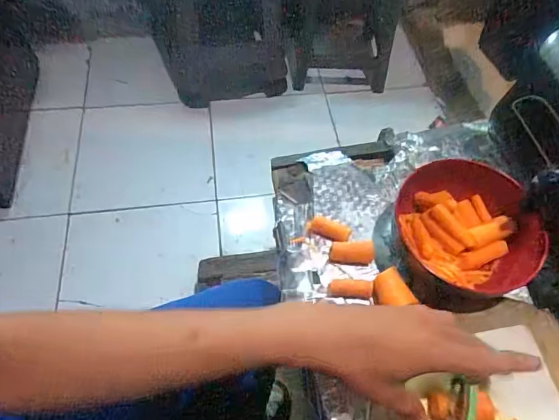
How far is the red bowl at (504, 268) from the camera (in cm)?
41.2
